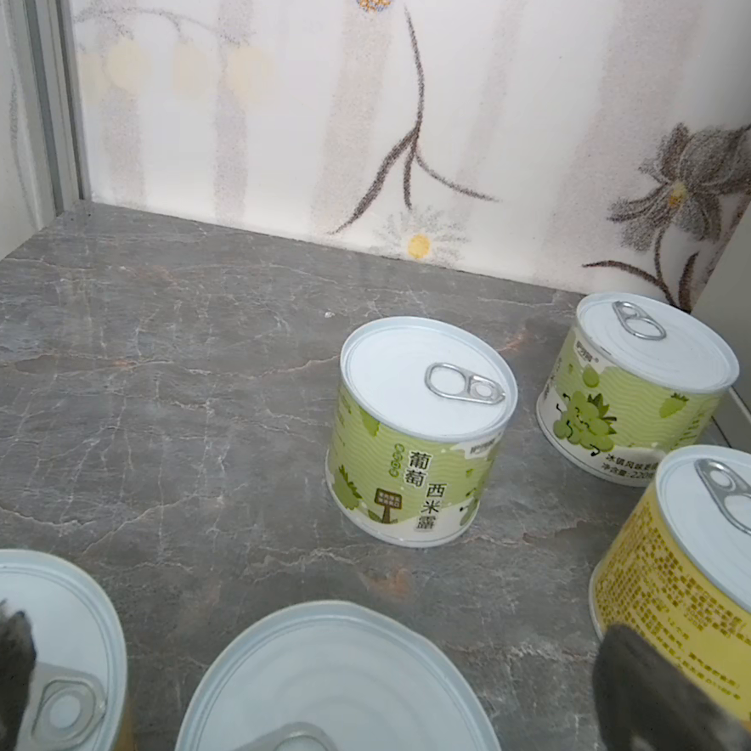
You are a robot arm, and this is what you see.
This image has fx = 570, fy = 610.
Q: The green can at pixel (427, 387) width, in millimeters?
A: 65 millimeters.
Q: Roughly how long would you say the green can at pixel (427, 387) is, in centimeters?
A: 9.5 centimeters.
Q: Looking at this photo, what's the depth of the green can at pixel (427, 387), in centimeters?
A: 23.6 centimeters.
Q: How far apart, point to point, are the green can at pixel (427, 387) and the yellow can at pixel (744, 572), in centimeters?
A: 11.5 centimeters.
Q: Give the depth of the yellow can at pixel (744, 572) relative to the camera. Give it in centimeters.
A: 18.0 centimeters.
